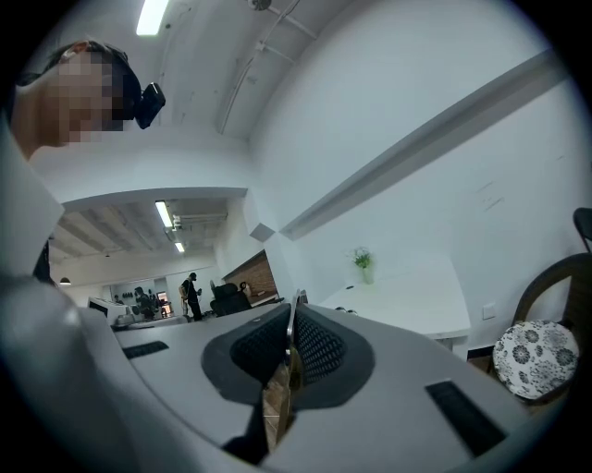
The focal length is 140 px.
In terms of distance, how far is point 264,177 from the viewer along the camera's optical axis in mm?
1682

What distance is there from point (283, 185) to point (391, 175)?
0.988 m

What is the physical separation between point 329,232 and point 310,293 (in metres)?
0.783

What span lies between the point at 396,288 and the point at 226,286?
180.6cm

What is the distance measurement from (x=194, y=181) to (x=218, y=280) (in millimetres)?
5062

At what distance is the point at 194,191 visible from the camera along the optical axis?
141.8cm

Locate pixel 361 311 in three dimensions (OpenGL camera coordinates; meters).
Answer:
(0.329, -0.376, -0.607)

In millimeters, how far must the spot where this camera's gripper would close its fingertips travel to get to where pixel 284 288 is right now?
1675

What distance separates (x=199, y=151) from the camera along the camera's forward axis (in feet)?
4.805

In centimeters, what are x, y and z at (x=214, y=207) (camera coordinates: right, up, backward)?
(-221.2, 79.3, -347.5)

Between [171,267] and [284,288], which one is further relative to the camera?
[171,267]

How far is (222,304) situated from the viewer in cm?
148.8

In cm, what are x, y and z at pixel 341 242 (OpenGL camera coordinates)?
(39.6, -5.3, -114.7)

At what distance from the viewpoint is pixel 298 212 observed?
4.213 ft

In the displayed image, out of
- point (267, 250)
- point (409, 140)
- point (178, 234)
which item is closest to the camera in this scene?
point (409, 140)

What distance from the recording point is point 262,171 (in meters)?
1.698

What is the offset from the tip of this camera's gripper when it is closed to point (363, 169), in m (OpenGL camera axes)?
(0.436, 0.475, -0.673)

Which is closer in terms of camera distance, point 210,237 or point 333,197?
point 333,197

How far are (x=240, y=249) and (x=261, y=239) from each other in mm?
1459

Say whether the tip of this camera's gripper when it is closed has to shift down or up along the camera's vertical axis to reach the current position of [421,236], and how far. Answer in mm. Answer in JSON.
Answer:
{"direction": "up", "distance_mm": 55}

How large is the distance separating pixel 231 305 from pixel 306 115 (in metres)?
2.218

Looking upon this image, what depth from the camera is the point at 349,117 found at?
723 mm

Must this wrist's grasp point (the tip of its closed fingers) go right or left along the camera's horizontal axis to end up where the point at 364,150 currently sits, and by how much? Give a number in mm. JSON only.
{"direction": "right", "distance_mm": 428}

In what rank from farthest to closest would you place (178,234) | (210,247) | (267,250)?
(210,247), (178,234), (267,250)

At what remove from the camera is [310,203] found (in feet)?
3.759

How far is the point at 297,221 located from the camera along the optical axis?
144.8 centimetres

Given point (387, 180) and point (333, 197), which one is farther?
point (333, 197)
